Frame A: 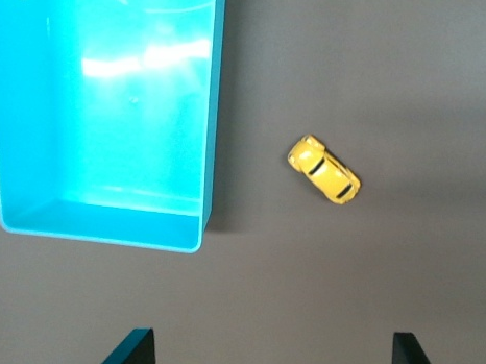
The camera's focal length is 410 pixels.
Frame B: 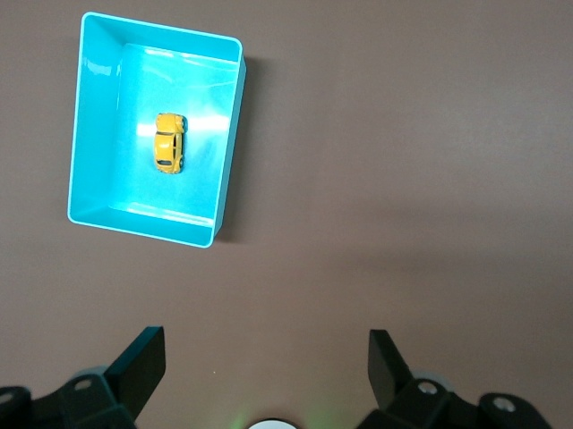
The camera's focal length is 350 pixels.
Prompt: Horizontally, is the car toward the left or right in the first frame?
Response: right

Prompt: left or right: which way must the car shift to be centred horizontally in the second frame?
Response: right

